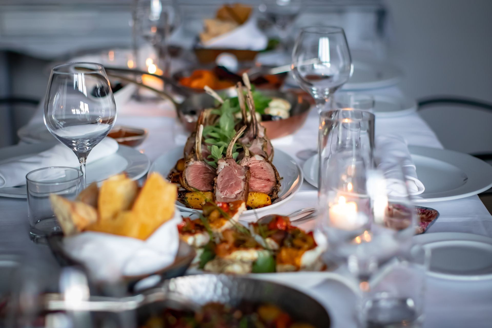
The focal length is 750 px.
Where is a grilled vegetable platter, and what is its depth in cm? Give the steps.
Pixel: (248, 242)
Opposite edges: (178, 229), (320, 254)
Span in pixels = √((320 − 178)² + (254 − 229)²) = 144 px
Physical span ≈ 19.7 cm
Distance from the camera = focal length × physical span / span in pixels = 750 × 19.7 / 144 = 102.6 cm
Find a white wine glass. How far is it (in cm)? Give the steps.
Pixel: (321, 65)
Opposite edges: (308, 157), (325, 26)
Span in pixels = √((325 − 308)² + (157 − 26)²) = 132 px
Physical span ≈ 26.0 cm
Distance from the camera = focal length × physical span / span in pixels = 750 × 26.0 / 132 = 147.7 cm
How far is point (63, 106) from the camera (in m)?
1.127
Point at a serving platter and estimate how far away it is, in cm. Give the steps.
Pixel: (279, 162)
Opposite edges: (149, 170), (301, 184)
Span in pixels = √((301 − 149)² + (184 − 170)²) = 153 px
Physical span ≈ 27.1 cm
Distance from the camera = focal length × physical span / span in pixels = 750 × 27.1 / 153 = 132.8 cm
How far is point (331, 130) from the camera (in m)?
1.118
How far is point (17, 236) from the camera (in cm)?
113.3
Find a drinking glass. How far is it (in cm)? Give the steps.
Pixel: (79, 108)
Opposite edges: (77, 62), (84, 186)
Span in pixels = √((84 − 77)² + (186 − 62)²) = 124 px
Physical span ≈ 18.8 cm
Distance from the camera = focal length × physical span / span in pixels = 750 × 18.8 / 124 = 113.7 cm
